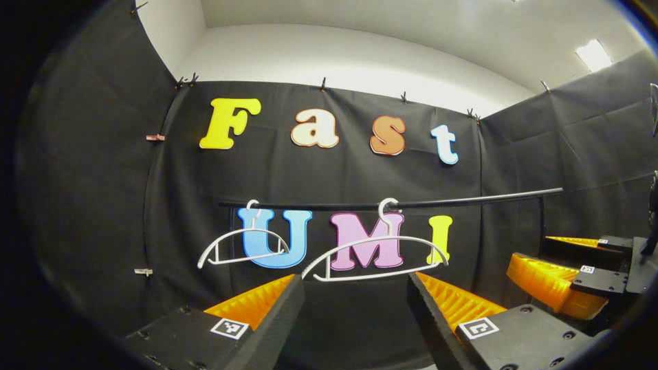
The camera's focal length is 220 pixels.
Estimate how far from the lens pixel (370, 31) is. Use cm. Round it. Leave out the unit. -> 169
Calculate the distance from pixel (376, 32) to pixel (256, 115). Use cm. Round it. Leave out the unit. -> 175
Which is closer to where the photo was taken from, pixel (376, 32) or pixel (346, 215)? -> pixel (346, 215)
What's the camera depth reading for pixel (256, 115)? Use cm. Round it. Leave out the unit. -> 99
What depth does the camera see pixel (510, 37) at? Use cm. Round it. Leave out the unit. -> 109
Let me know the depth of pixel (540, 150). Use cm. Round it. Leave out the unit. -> 66
